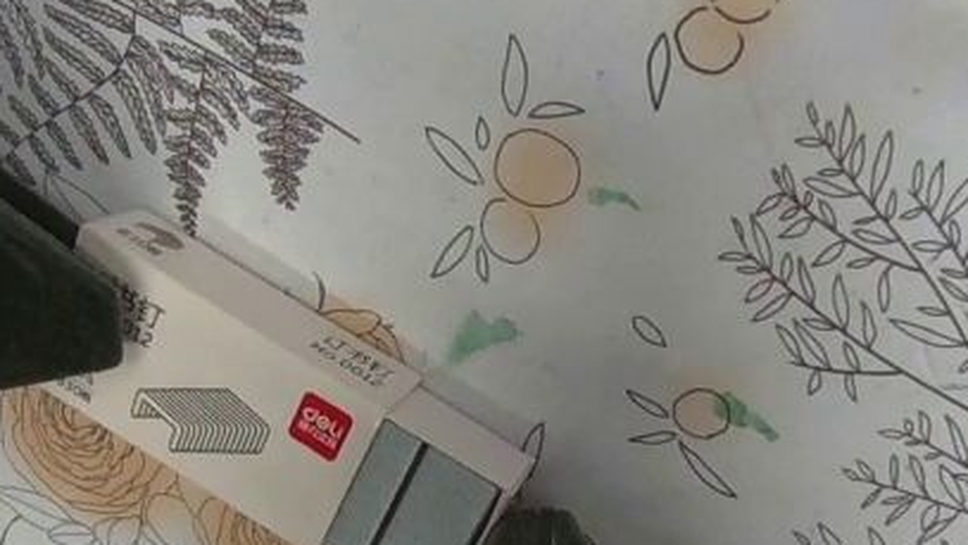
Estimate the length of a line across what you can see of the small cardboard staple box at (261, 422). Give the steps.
Actual span ≈ 3.2 cm
Endpoints: (219, 494), (324, 319)
Span in the image = √((324 − 219)² + (494 − 319)²) = 204 px
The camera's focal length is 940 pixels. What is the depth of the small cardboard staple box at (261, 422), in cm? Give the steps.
Distance = focal length × actual span ÷ span in the image = 940 × 3.2 ÷ 204 = 14.7 cm
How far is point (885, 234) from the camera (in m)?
0.124
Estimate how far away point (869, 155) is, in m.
0.122
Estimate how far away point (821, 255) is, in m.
0.127
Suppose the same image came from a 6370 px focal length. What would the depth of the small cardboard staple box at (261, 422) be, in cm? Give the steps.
Distance = focal length × actual span ÷ span in the image = 6370 × 3.2 ÷ 204 = 99.9 cm
